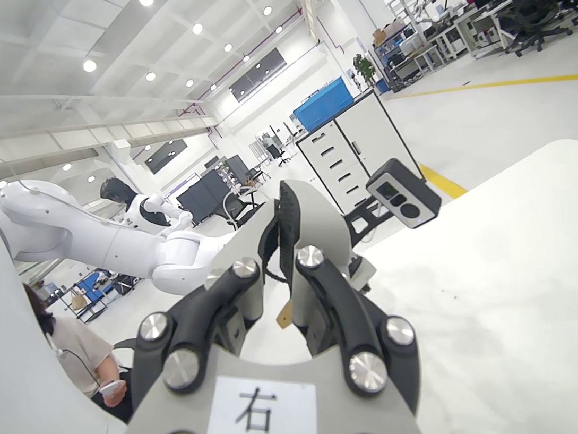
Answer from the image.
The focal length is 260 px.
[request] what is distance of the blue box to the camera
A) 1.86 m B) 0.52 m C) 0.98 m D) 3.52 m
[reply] A)
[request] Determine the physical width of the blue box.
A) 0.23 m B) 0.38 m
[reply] A)
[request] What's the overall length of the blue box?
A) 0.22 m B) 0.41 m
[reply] B)
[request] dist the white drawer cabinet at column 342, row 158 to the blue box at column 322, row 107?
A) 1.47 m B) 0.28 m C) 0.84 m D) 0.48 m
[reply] D)
